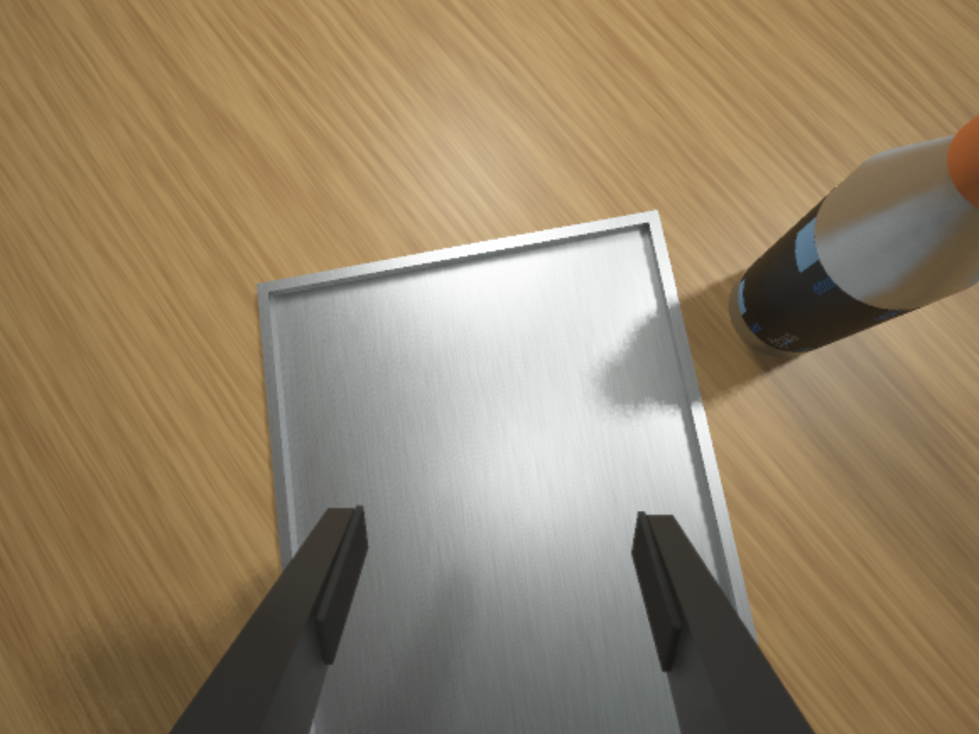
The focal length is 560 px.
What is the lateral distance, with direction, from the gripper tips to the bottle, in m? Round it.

Roughly 0.12 meters to the right.

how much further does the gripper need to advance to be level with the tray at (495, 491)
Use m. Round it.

0.10 meters forward.

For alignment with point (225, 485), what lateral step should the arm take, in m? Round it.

That's 0.14 meters to the left.

